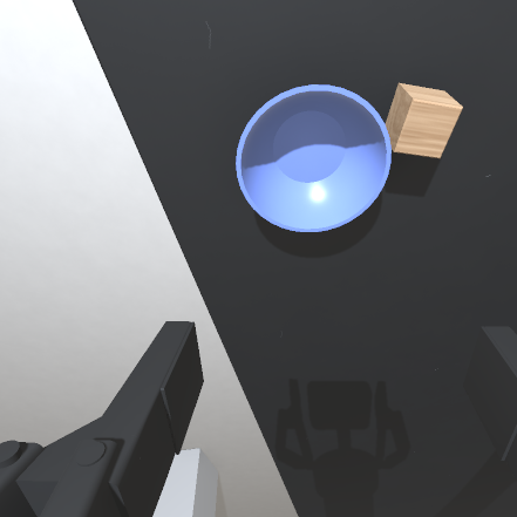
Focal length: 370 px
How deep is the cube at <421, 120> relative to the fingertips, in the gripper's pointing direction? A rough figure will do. 16 cm
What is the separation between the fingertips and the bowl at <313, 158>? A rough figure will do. 19 cm
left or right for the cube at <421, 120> right
